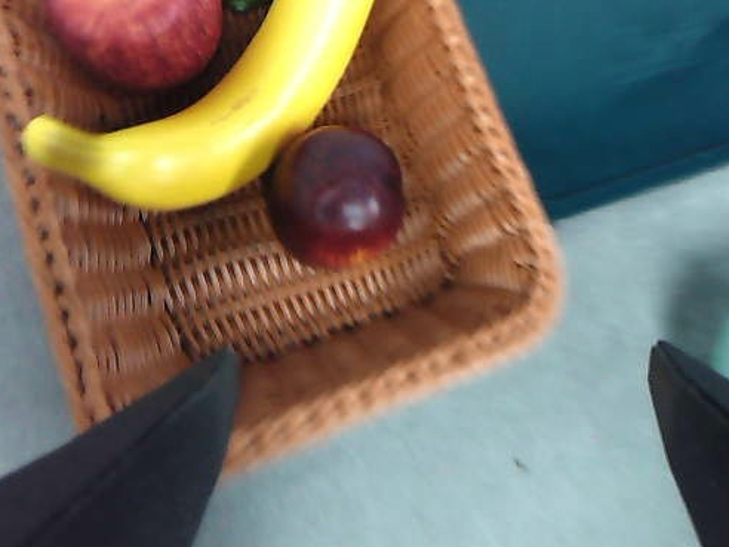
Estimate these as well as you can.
Of the basket located at (465,276) and the plum located at (337,197), the one the claw is nearest to is the plum.
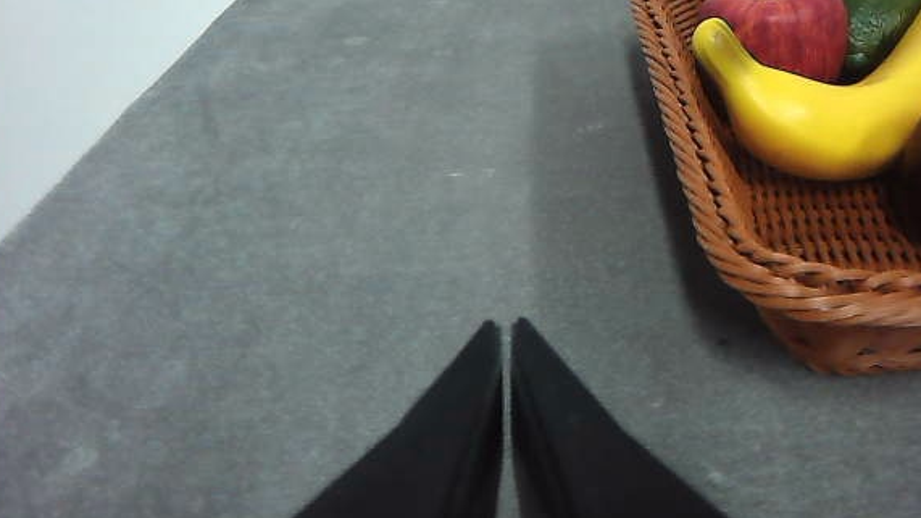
Of the yellow banana located at (858,92) and the dark green avocado-like fruit located at (878,8), the one the claw is nearest to is the yellow banana.
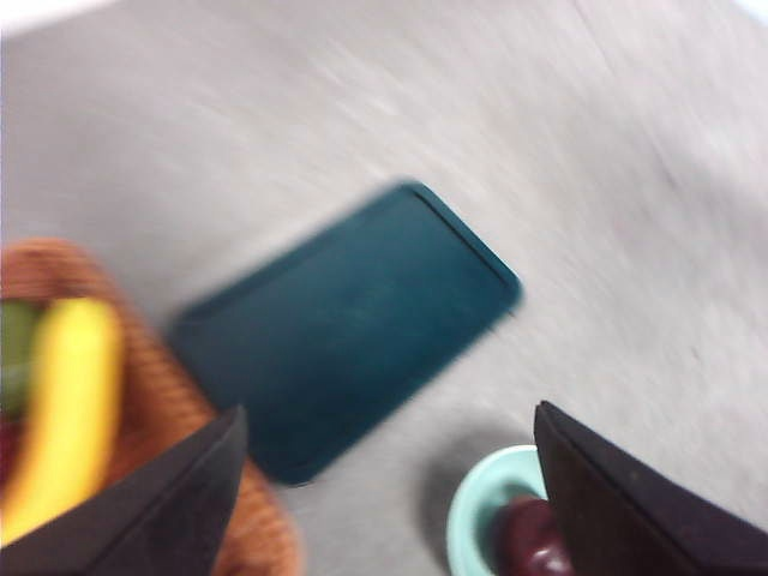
Of the plum located at (537,546) and the bowl located at (480,504), the one the claw is nearest to is the plum.
